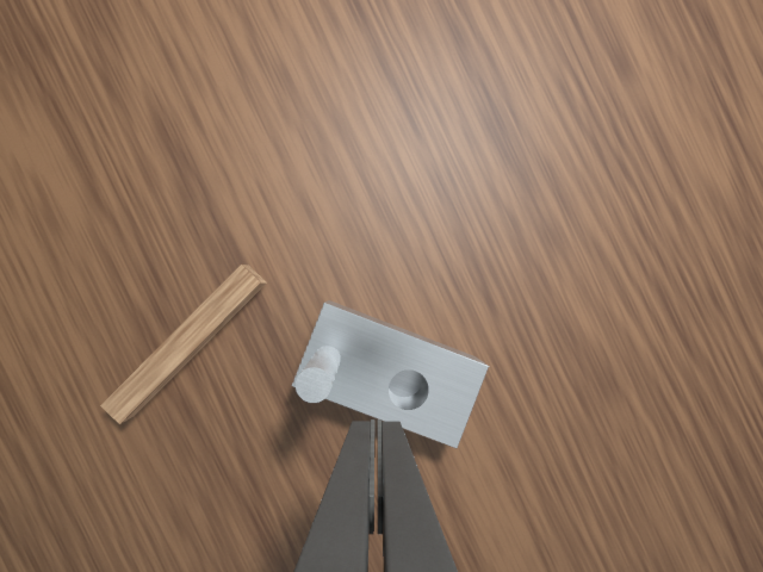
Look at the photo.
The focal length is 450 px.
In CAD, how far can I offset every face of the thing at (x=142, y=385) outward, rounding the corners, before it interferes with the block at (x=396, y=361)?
1.5in
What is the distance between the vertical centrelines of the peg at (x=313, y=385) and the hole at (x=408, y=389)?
1.8in
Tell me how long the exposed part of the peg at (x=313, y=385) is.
2.4in
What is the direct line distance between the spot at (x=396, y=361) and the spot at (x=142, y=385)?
5.6in
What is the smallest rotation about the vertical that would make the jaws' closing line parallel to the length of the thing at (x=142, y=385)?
45°
